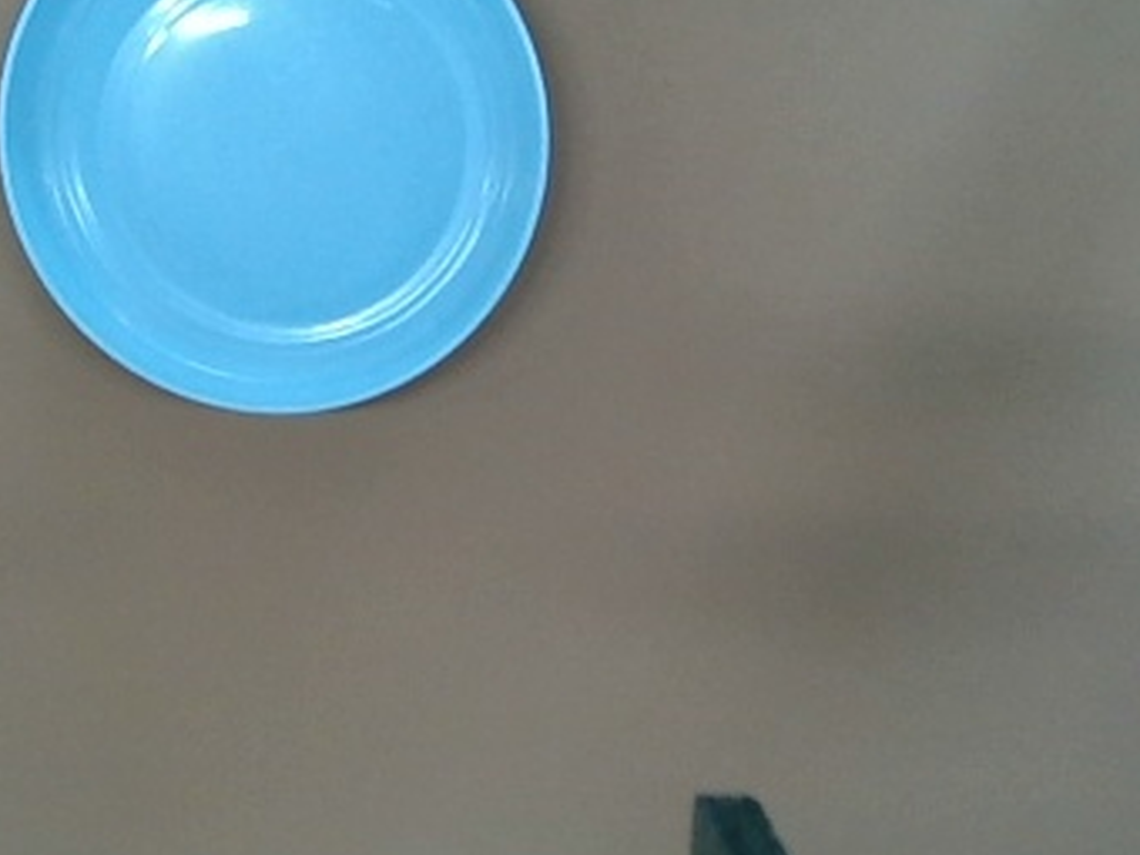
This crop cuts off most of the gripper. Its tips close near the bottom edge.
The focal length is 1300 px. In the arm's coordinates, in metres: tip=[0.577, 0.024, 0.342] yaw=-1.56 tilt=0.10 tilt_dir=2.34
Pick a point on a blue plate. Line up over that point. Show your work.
Blue plate: at (273, 139)
Going straight down, the gripper lands at: (434, 352)
Offset right in the image ≈ -0.059 m
Offset up in the image ≈ 0.079 m
Image right, in the arm's axes = (cos(yaw), sin(yaw)) = (cos(-1.56), sin(-1.56)) = (0.011, -1.000)
Image up, in the arm's axes = (-sin(yaw), cos(yaw)) = (1.000, 0.011)
Move = offset right × image right + offset up × image up = -0.059 × (0.011, -1.000) + 0.079 × (1.000, 0.011) = (0.078, 0.060) m
New position = tip + move = (0.577, 0.024) + (0.078, 0.060) = (0.655, 0.084) m
Length of the move = √(0.078² + 0.060²) = 0.098 m
Lined up before moving (within 0.02 m)? 0.098 ≥ 0.02, so no
